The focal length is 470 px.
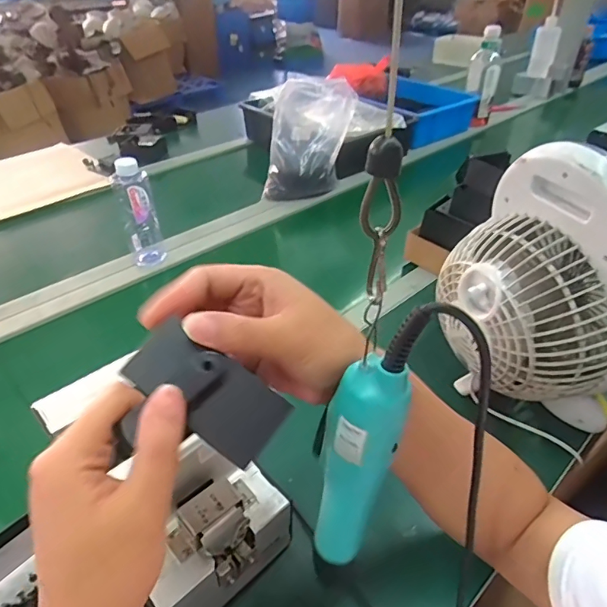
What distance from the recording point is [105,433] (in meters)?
0.214

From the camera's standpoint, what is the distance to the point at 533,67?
5.066 ft

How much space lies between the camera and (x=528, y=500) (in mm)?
376

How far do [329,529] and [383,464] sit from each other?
2.75 inches

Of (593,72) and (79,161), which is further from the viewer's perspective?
(593,72)

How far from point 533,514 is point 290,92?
80.4 cm

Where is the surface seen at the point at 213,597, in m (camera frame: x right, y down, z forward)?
(-0.071, 0.232, 0.367)

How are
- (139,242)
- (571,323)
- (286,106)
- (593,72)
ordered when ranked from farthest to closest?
(593,72), (286,106), (139,242), (571,323)

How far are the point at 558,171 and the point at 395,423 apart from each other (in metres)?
0.322

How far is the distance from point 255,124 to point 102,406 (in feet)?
3.919

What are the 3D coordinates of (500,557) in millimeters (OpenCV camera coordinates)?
(160, 206, 376)

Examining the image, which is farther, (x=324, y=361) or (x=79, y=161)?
(x=79, y=161)

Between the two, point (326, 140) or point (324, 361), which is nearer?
point (324, 361)

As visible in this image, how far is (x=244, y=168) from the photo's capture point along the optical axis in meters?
1.412

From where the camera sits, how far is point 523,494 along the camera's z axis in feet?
1.240

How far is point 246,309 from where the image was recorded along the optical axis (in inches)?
11.01

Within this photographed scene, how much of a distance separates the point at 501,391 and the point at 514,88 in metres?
1.548

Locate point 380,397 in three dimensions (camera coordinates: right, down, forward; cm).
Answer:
(3.9, 4.8, 23.8)

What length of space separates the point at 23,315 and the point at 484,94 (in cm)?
130.7

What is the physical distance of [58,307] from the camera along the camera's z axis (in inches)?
27.30

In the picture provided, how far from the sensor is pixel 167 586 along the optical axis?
337 millimetres

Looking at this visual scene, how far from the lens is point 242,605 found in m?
0.392

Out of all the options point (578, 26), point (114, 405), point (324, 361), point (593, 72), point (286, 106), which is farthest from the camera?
point (593, 72)
